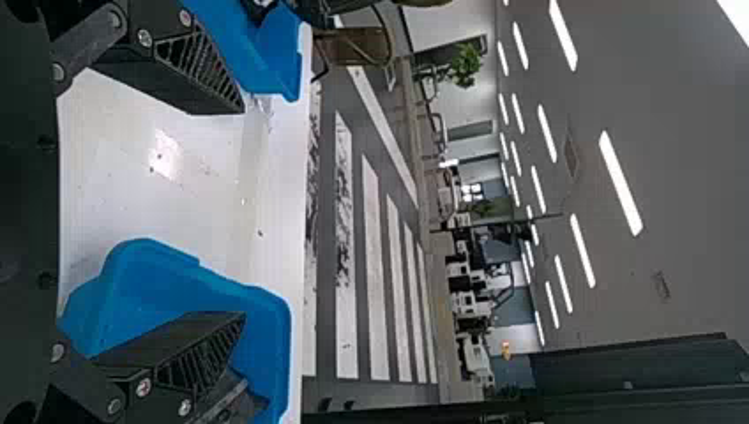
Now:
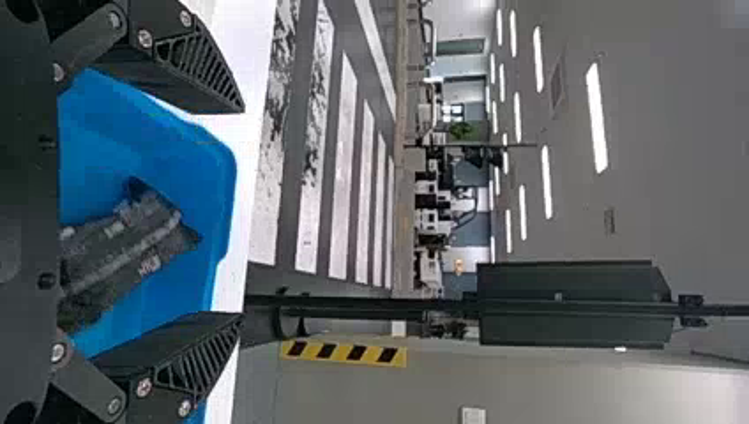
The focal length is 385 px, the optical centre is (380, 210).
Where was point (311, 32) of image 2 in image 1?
[332, 143]
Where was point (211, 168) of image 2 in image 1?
[271, 324]
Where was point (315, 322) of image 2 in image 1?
out of view
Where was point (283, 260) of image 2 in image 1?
[324, 369]
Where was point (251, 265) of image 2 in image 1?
hidden
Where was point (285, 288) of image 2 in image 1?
[328, 399]
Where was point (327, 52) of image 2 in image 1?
[348, 157]
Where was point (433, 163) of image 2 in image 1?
[461, 244]
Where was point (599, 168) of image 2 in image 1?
[635, 231]
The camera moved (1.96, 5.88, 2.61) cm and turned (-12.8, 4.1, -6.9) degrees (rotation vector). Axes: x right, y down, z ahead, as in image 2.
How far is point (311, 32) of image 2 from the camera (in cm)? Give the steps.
In image 1: (332, 143)
Lens distortion: small
With the camera's turn undone = (332, 143) rotated by (12.8, -4.1, 6.9) degrees = (314, 40)
Disparity in y = 40 - 32 = 8 px, too small to triangulate
Depth ≈ 297.0 cm
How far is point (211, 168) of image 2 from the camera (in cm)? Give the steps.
In image 1: (271, 324)
Lens distortion: small
With the camera's turn undone = (271, 324) rotated by (12.8, -4.1, 6.9) degrees = (237, 221)
Disparity in y = 221 - 168 = 53 px
Pixels from centre = 221 - 210 = 11 px
Depth = (focal length · move down - pixels from centre · move ahead) / disparity = (385 · 5.88 - 11 · 2.61) / 53 = (2263.8 - 28.71) / 53 = 2235.09 / 53 = 42.2 cm
